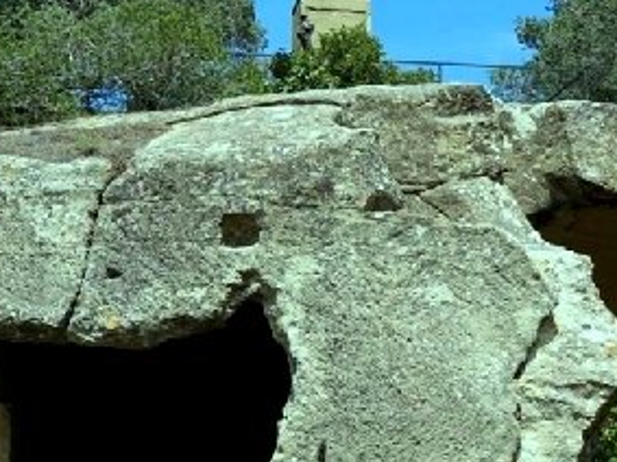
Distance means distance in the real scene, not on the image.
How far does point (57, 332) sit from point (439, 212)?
1.77 meters

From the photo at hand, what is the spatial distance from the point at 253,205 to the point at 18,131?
5.84ft

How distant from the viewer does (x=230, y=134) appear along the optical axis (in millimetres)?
6126

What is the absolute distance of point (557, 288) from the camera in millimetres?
5440

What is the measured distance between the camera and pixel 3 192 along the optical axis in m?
6.10

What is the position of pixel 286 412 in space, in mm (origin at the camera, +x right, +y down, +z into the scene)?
(-85, 706, 5310)

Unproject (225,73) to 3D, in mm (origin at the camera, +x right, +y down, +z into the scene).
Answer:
(-756, -1443, 12491)

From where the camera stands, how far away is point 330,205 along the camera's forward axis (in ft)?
18.4

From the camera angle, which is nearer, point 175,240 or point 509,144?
point 175,240

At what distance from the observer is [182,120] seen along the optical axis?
6643 mm

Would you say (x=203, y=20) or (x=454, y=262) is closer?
(x=454, y=262)

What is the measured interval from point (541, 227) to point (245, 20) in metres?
10.1

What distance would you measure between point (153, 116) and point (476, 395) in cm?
243

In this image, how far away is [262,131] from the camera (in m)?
6.05

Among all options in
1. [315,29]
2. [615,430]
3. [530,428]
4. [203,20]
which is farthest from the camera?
[315,29]

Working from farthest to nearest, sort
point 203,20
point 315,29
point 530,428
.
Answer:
point 315,29 → point 203,20 → point 530,428

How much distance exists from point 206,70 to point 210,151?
6.25 m

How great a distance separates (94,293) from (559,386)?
200 cm

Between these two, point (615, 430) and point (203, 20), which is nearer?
point (615, 430)

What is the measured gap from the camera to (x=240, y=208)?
18.6 feet

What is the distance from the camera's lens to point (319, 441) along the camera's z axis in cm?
524

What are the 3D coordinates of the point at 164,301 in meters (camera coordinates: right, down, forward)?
(-0.60, 0.30, 5.70)

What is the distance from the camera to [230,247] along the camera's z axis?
5698 mm
